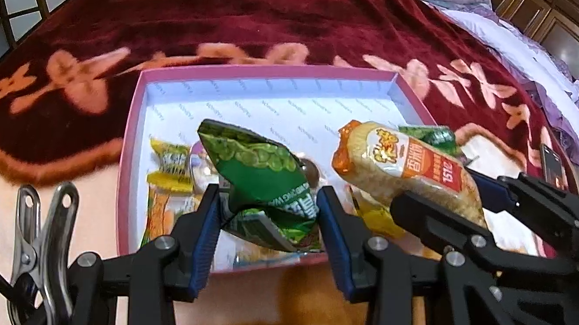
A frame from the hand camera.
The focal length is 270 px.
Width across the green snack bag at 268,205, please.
3.4 cm
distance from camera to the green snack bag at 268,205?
9.6 cm
